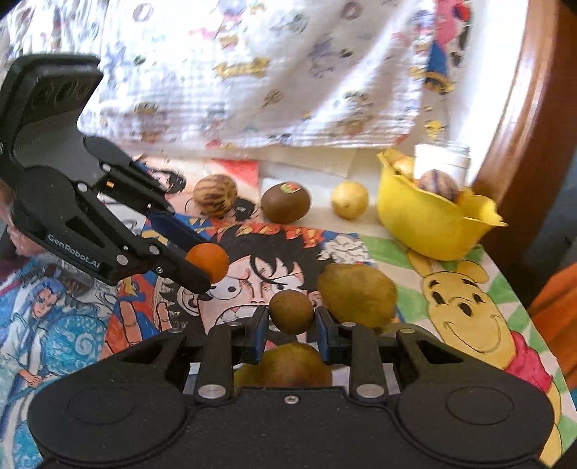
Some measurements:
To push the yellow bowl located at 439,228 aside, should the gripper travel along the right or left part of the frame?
right
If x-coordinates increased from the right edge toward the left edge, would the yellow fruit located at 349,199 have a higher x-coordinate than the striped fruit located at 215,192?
no
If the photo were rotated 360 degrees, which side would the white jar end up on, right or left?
right
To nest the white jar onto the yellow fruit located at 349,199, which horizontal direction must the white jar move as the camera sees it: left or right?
left
